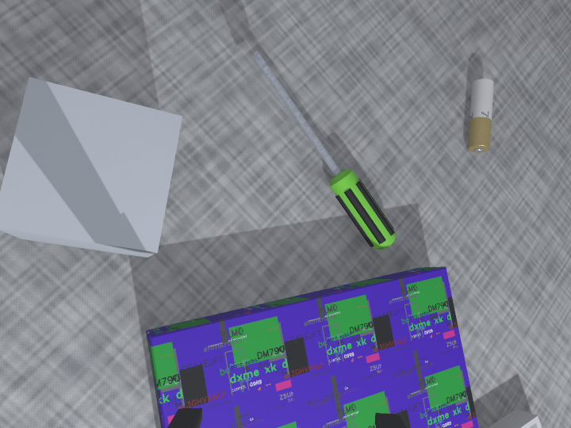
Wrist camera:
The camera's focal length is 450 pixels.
If I drew a straight line from the box at (322,359) to the battery at (480,116), how long would it be in centimetres?
Answer: 19.9 cm.
How far is the screwdriver at (342,180) away from the block at (88,171) in centimetres?
Answer: 13.9 cm.
Compute the depth of the block at (88,171) in camera coordinates. I need it in centimetres.
Answer: 17.3 cm.
From the camera, how far is point (68,320) in centimetres?
Answer: 21.6 cm.
Do you think the battery at (480,116) or the screwdriver at (342,180) is closer to the camera?
Answer: The screwdriver.
